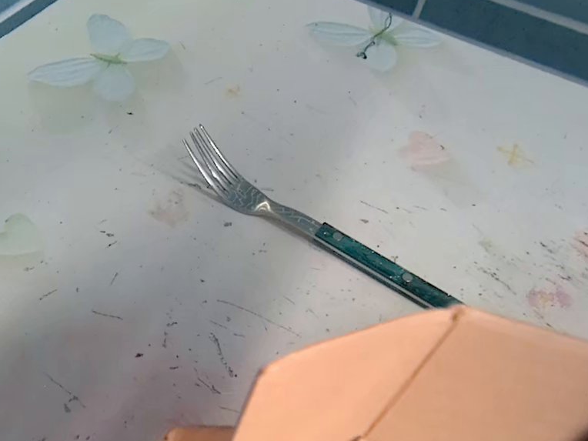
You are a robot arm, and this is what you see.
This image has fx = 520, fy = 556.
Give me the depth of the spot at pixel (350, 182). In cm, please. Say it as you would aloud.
forty centimetres
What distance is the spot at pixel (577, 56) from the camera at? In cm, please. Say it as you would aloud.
sixty centimetres
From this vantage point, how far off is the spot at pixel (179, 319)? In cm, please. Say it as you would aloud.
twenty-nine centimetres
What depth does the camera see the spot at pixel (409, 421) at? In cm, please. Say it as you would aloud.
twelve centimetres
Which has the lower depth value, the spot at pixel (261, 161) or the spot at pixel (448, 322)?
the spot at pixel (448, 322)
